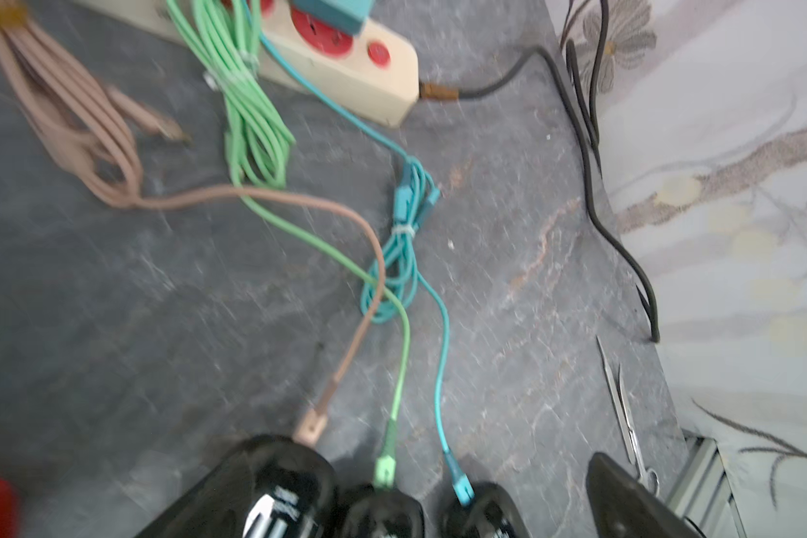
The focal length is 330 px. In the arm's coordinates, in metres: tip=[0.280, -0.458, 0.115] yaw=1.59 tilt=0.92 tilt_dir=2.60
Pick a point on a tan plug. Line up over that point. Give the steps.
Tan plug: at (313, 427)
Going straight down, the gripper lands at: (316, 432)
Offset right in the picture ≈ -0.009 m
Offset up in the picture ≈ 0.005 m
Picture right, in the arm's axes = (cos(yaw), sin(yaw)) = (cos(1.59), sin(1.59)) = (-0.019, 1.000)
Picture up, in the arm's axes = (-sin(yaw), cos(yaw)) = (-1.000, -0.019)
Move = offset right × picture right + offset up × picture up = -0.009 × (-0.019, 1.000) + 0.005 × (-1.000, -0.019) = (-0.005, -0.009) m
Target = tip + move = (0.280, -0.458) + (-0.005, -0.009) = (0.275, -0.467) m
Length of the move = √((-0.005)² + (-0.009)²) = 0.010 m
Already lined up (within 0.02 m)? 0.010 < 0.02, so yes
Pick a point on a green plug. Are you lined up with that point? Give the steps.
Green plug: at (386, 466)
Going straight down, the gripper lands at: (316, 432)
Offset right in the picture ≈ 0.033 m
Offset up in the picture ≈ -0.016 m
Picture right, in the arm's axes = (cos(yaw), sin(yaw)) = (cos(1.59), sin(1.59)) = (-0.019, 1.000)
Picture up, in the arm's axes = (-sin(yaw), cos(yaw)) = (-1.000, -0.019)
Move = offset right × picture right + offset up × picture up = 0.033 × (-0.019, 1.000) + (-0.016) × (-1.000, -0.019) = (0.015, 0.033) m
Target = tip + move = (0.280, -0.458) + (0.015, 0.033) = (0.295, -0.425) m
Length of the move = √(0.015² + 0.033²) = 0.036 m
Lined up (within 0.02 m)? 0.036 ≥ 0.02, so no
